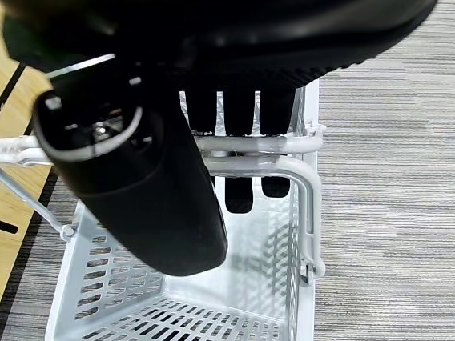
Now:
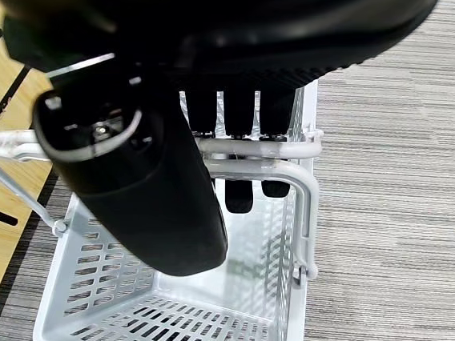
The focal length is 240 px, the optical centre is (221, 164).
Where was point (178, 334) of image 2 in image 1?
[188, 335]
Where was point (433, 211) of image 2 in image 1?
[432, 200]
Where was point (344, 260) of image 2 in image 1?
[346, 252]
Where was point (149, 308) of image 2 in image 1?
[159, 310]
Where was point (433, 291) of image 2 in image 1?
[436, 279]
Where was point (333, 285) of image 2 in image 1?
[337, 277]
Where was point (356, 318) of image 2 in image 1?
[361, 309]
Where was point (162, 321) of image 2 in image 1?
[172, 323]
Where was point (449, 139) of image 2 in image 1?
[444, 128]
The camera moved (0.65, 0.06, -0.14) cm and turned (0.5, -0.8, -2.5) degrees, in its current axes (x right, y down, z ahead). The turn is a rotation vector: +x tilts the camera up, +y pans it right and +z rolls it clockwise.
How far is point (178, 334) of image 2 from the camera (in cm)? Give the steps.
Same point in image 1: (188, 335)
Lens distortion: small
Corrected for the turn = (188, 335) rotated by (-0.5, 0.8, 2.5) degrees = (184, 336)
Disparity in x = 184 − 178 = 6 px, too small to triangulate
Estimated depth ≈ 30.1 cm
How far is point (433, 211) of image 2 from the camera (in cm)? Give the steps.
Same point in image 1: (432, 200)
Lens distortion: small
Corrected for the turn = (432, 200) rotated by (-0.5, 0.8, 2.5) degrees = (436, 212)
Disparity in x = 436 − 433 = 3 px, too small to triangulate
Estimated depth ≈ 61.4 cm
